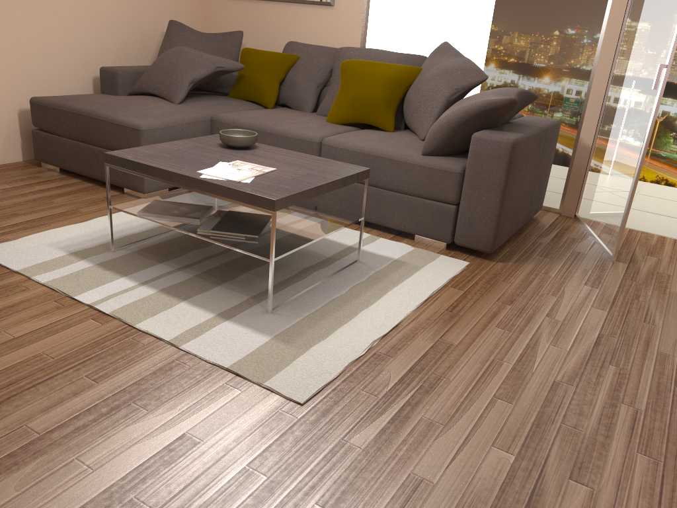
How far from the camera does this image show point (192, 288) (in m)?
2.90

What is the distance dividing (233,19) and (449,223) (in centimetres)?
352

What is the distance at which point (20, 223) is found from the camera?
11.5ft

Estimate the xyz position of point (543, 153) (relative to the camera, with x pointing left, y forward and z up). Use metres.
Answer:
(-1.41, 4.03, 0.69)

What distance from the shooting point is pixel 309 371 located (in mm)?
2306

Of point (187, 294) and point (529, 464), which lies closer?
point (529, 464)

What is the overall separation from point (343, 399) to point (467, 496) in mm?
580

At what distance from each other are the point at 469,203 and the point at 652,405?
158 centimetres

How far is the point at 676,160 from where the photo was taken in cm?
786

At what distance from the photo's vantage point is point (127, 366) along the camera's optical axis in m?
2.25

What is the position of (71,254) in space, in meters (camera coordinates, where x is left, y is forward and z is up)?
(1.43, 3.15, 0.00)

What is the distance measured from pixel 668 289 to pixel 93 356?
10.2ft

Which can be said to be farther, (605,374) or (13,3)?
(13,3)

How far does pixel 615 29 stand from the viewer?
163 inches

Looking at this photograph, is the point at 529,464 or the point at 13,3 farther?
the point at 13,3

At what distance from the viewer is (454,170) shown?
3526mm

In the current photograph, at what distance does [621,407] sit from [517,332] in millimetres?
604

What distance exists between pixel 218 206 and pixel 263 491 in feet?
6.19

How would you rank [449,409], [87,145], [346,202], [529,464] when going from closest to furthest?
[529,464] < [449,409] < [346,202] < [87,145]

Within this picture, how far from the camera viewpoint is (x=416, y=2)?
4.87 meters

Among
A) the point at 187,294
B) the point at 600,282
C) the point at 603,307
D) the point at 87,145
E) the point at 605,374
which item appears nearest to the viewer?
the point at 605,374

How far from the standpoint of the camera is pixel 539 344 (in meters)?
2.69

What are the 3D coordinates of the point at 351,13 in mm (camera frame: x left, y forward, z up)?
(-113, 5156, 2114)
